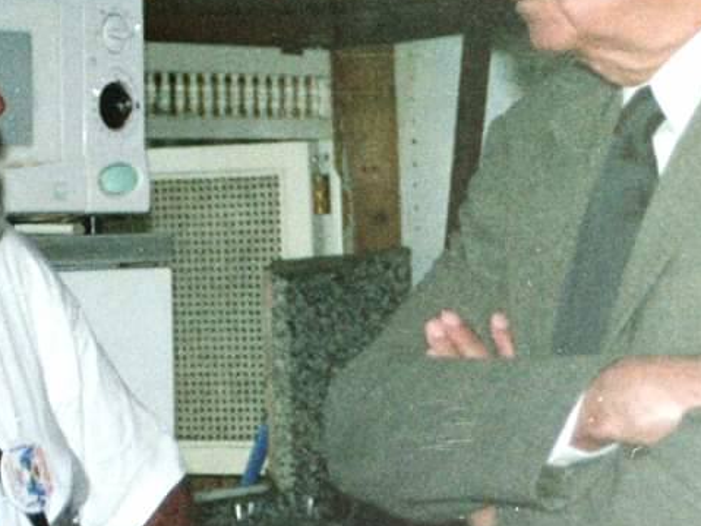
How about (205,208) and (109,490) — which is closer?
(109,490)

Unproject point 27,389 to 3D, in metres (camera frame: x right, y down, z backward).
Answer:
(-0.30, 0.11, -1.77)

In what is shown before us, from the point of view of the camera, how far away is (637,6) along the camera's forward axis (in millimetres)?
1585

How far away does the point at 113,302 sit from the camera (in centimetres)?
227

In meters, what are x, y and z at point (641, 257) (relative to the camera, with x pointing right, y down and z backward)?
(0.23, 0.00, -1.52)

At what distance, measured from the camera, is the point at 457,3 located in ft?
8.85

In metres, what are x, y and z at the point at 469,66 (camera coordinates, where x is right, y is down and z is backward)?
(0.17, -0.28, -2.79)

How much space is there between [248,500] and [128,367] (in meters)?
0.59

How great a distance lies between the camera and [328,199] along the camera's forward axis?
9.95 feet

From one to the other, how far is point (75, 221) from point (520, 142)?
0.80m

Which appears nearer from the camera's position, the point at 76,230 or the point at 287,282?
the point at 76,230

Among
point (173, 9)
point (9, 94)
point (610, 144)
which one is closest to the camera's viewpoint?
point (610, 144)

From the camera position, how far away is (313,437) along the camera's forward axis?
285 centimetres

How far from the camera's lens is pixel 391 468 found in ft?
5.20

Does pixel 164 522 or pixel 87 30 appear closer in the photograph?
pixel 164 522

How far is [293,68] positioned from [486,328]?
143 centimetres

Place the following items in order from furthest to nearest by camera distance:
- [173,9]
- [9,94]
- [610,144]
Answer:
[173,9] → [9,94] → [610,144]

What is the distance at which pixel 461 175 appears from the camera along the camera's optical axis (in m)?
2.77

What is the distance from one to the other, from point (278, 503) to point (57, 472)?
1078 millimetres

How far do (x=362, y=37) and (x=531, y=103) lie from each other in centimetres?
130

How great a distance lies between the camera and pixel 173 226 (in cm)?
295

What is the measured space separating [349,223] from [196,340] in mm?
319

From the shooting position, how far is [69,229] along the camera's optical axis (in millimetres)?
2360
